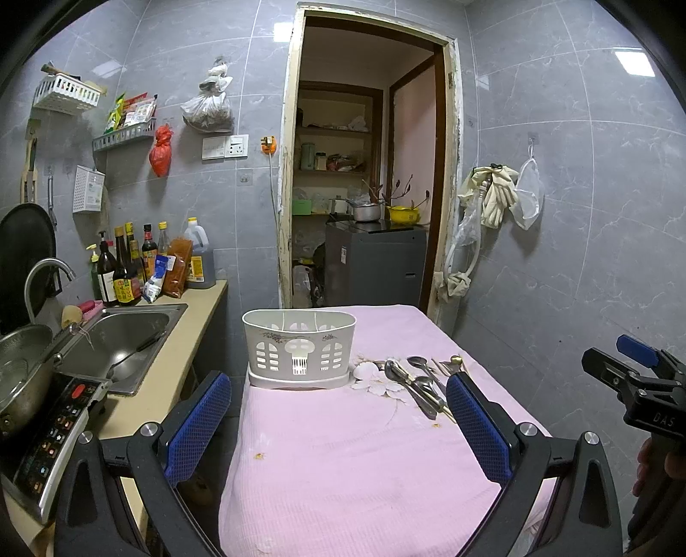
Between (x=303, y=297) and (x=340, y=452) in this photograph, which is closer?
(x=340, y=452)

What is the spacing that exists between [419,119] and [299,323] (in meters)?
1.684

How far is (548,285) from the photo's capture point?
0.702 meters

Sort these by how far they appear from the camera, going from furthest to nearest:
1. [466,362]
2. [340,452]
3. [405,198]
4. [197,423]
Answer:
[405,198] > [466,362] > [340,452] > [197,423]

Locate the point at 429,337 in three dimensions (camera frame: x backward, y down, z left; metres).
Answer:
(-0.653, 0.100, -0.235)

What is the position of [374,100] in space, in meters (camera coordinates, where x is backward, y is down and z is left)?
(-1.819, -1.737, -0.311)

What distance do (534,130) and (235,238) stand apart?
3.959 feet

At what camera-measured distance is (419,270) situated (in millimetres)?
1599

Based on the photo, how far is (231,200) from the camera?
2.808ft

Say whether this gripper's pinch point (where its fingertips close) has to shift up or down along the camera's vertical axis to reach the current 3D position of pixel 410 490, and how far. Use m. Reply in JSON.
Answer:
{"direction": "down", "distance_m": 0.210}

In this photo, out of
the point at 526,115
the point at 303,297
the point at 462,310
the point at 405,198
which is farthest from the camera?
the point at 303,297

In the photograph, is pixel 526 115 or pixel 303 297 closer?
pixel 526 115

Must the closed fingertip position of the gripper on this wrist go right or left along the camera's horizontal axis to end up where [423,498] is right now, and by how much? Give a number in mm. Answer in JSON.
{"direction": "right", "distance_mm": 107}

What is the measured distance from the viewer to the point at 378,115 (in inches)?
73.85

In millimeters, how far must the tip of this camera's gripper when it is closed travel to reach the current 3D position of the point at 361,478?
253

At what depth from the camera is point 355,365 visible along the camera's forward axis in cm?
52.7

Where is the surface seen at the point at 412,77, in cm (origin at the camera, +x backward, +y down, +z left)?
(-136.0, -160.9, -53.2)

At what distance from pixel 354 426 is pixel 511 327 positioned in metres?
0.848

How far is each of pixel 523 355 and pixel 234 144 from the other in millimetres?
1329

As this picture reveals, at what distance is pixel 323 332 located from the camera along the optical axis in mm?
410

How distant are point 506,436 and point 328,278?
5.962ft

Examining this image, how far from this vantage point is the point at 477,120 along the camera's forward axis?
2.924 feet

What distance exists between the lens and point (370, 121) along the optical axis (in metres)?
1.939

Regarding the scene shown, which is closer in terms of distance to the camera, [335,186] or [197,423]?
[197,423]

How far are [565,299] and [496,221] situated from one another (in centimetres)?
42.1

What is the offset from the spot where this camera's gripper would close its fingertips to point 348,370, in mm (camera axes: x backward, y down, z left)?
(-357, 101, -19)

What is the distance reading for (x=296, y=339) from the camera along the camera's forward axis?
1.335 feet
